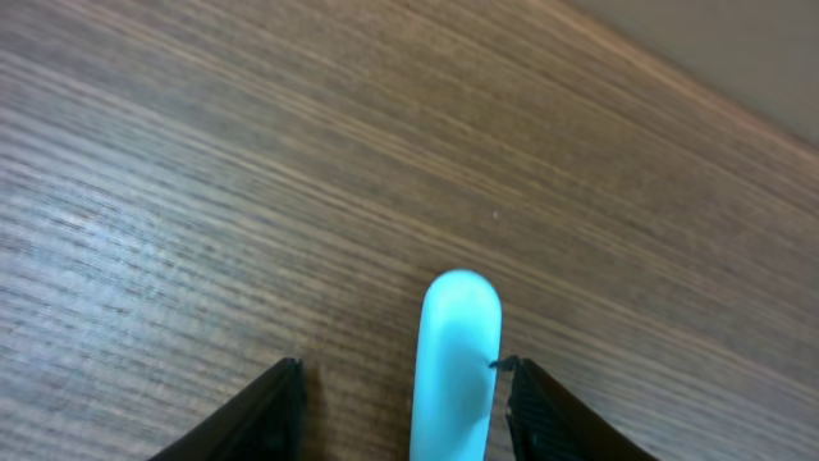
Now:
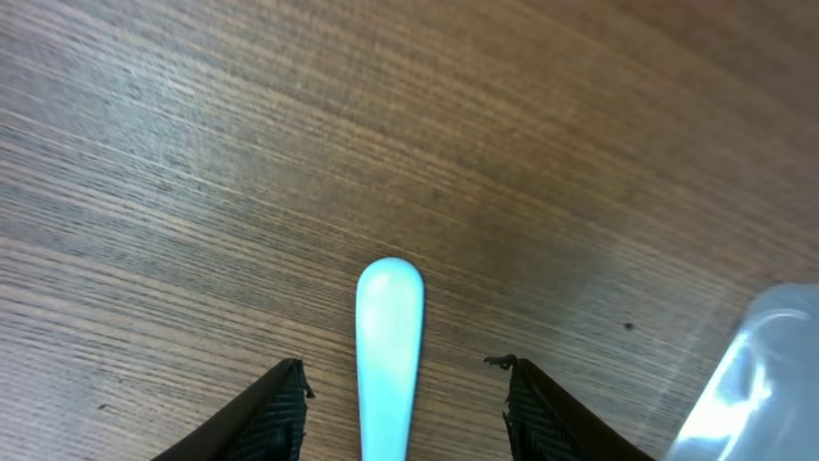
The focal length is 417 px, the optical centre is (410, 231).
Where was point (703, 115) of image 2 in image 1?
[772, 431]
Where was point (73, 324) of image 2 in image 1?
out of view
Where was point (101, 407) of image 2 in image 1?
out of view
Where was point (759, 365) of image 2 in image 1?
out of view
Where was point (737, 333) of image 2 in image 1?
out of view
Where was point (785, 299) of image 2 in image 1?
out of view
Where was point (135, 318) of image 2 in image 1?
out of view
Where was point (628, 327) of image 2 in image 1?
out of view
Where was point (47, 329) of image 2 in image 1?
out of view
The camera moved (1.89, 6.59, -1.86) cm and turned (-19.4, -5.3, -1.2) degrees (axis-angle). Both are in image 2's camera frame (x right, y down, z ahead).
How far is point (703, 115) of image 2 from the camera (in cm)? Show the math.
In image 1: (772, 431)
Lens distortion: small
With the camera's turn undone = (772, 431) rotated by (19.4, 5.3, 1.2) degrees = (800, 293)
Shift in y = 293 − 115 = 178 px
Pixels from centre = 293 − 231 = 62 px
Depth = (focal length × move down − pixels from centre × move ahead) ÷ shift = (417 × 6.59 − 62 × (-1.86)) ÷ 178 = (2748.03 − (-115.32)) ÷ 178 = 2863.35 ÷ 178 = 16.1 cm
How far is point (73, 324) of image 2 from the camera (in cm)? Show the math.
In image 1: out of view, so can't triangulate
Estimated depth ≈ 12.6 cm
